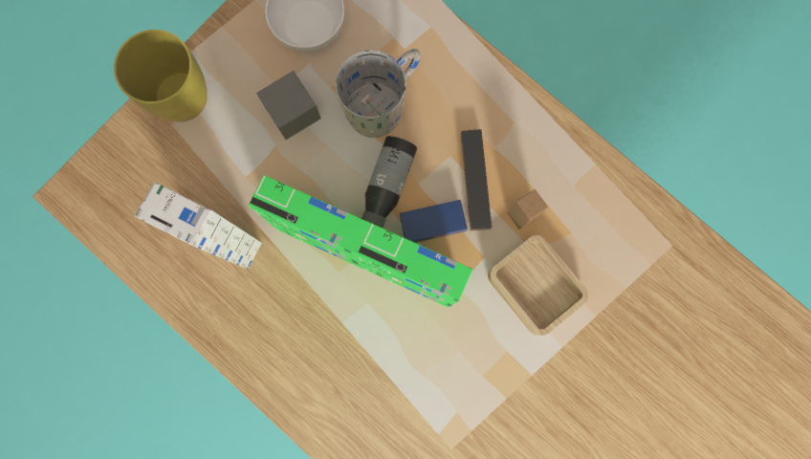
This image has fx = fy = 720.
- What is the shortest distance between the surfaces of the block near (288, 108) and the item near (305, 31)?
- 3 centimeters.
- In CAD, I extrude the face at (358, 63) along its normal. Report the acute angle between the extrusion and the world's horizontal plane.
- 1°.
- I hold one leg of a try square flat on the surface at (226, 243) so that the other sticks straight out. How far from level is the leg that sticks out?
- 0°.
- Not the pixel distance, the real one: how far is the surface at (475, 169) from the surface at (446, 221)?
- 8 centimeters.
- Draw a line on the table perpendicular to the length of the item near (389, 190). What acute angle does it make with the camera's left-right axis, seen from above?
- 18°.
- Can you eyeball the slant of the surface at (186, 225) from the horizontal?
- 0°.
